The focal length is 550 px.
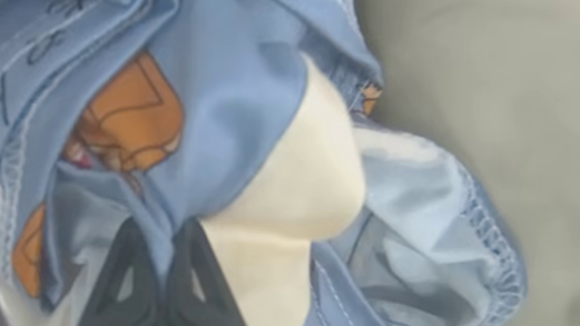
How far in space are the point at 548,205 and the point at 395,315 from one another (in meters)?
0.048

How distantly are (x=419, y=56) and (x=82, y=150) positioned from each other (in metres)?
0.099

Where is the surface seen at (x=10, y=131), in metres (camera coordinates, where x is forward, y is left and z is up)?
(0.102, 0.056, 0.006)

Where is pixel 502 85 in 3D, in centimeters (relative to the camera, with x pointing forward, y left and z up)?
(15.2, -5.2, 2.0)

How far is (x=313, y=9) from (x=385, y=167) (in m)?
0.041

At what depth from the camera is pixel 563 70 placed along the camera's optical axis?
14.2 centimetres

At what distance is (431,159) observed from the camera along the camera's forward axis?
138 mm

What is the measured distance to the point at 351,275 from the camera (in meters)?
0.157

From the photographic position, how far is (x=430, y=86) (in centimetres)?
16.4

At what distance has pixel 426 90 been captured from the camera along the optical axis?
165mm

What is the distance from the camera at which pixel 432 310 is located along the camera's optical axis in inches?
6.33

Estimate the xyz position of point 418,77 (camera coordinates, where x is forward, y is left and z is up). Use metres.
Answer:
(0.165, -0.035, 0.024)

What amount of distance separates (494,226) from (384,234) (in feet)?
0.085

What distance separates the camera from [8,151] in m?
0.103

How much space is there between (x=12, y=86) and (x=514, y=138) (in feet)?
0.405

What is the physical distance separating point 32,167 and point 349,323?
0.315ft

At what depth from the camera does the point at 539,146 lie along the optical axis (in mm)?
150

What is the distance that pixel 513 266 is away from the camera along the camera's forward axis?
149 millimetres
